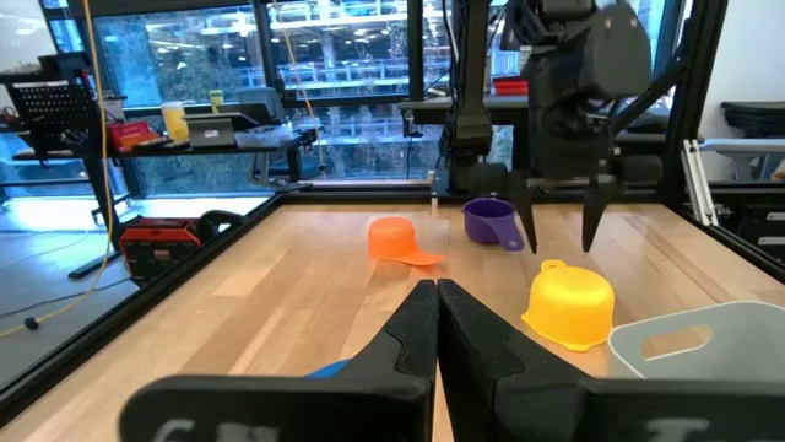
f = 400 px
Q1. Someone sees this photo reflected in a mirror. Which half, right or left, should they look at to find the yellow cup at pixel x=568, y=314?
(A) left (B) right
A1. A

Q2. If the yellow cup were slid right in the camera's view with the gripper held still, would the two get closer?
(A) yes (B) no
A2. B

